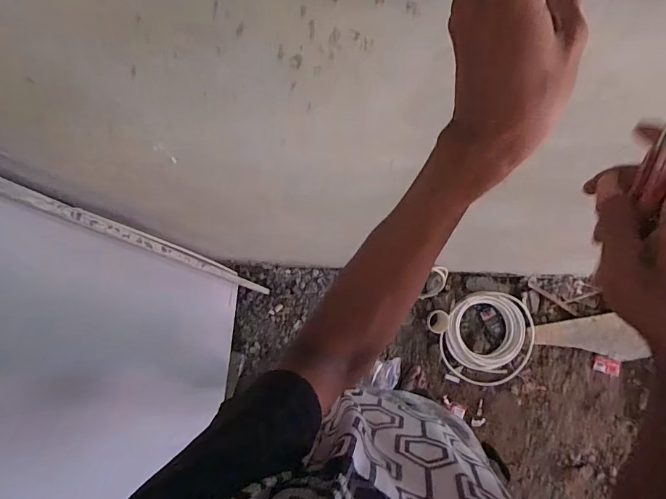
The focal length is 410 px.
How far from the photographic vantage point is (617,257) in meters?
0.272

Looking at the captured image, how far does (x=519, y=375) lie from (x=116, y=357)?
1.234 m

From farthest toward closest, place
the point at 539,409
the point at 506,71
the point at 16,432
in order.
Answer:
the point at 539,409 > the point at 16,432 > the point at 506,71

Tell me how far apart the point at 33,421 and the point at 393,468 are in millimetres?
736

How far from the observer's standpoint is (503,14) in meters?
0.211

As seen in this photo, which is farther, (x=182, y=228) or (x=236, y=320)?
(x=236, y=320)

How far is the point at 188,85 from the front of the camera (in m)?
0.410

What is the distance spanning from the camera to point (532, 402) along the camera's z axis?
138.9 centimetres

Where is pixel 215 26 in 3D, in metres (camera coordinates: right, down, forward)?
(-0.094, -0.178, 0.327)

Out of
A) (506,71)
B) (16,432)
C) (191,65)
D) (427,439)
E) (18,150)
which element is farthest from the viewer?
(16,432)

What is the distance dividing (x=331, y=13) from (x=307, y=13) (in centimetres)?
1.8

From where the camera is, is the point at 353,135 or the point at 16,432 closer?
the point at 353,135

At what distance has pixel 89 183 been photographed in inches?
26.30

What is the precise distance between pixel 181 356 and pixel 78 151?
0.682 meters

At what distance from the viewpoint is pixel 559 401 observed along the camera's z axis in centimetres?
139.0

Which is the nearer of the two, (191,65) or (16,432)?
(191,65)

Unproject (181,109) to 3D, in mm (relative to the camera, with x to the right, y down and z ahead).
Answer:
(-166, -154, 452)

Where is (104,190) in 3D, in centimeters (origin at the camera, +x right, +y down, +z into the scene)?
(-39.0, -10.1, 70.3)

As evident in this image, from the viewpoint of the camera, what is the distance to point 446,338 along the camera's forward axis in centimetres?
139.3

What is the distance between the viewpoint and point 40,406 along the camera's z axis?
75.9cm

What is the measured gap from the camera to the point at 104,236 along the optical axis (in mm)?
758

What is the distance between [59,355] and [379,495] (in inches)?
28.15

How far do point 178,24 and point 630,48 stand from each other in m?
0.371
